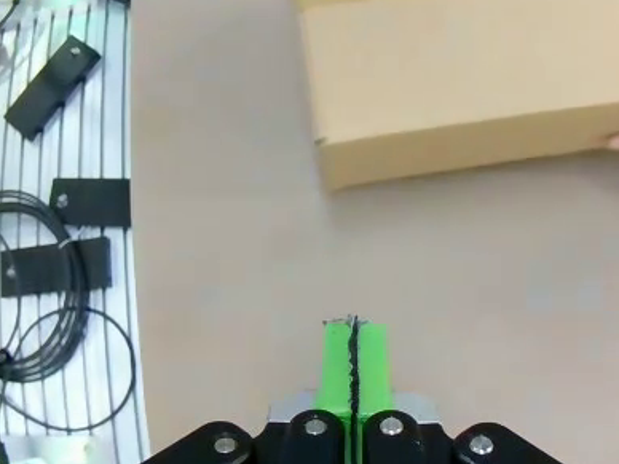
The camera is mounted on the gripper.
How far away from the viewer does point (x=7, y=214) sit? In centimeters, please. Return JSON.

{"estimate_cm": 67.7}

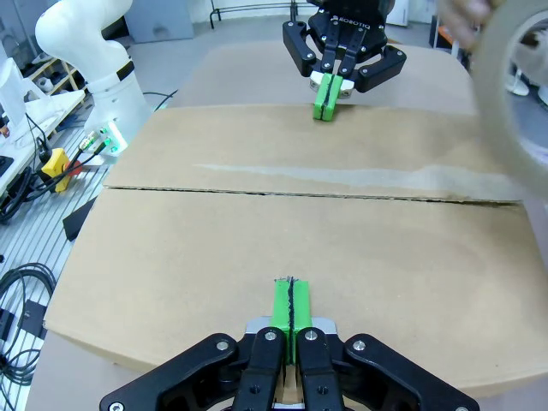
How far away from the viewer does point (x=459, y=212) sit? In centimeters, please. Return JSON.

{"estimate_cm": 18.9}

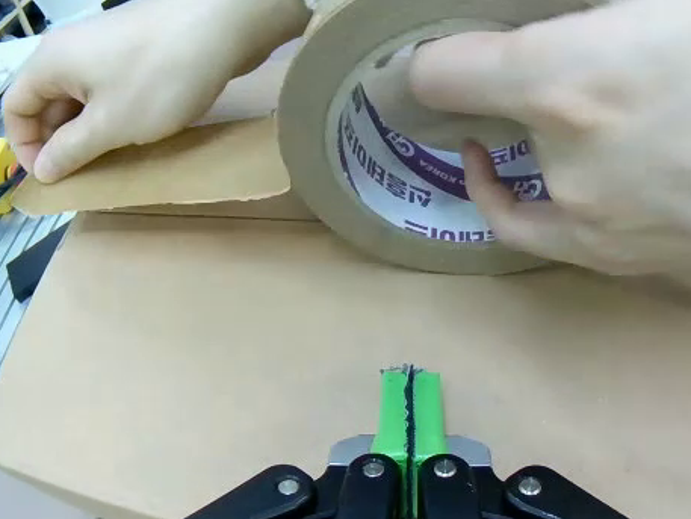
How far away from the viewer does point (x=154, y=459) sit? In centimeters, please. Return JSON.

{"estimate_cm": 16.9}

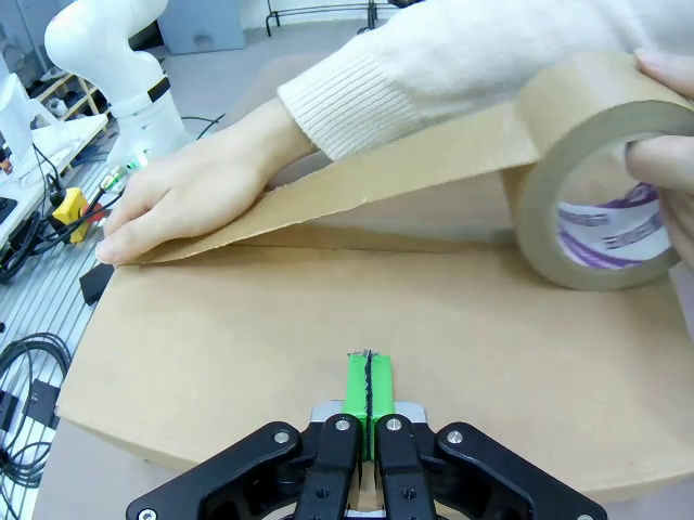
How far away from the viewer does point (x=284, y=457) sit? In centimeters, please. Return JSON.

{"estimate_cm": 8.7}

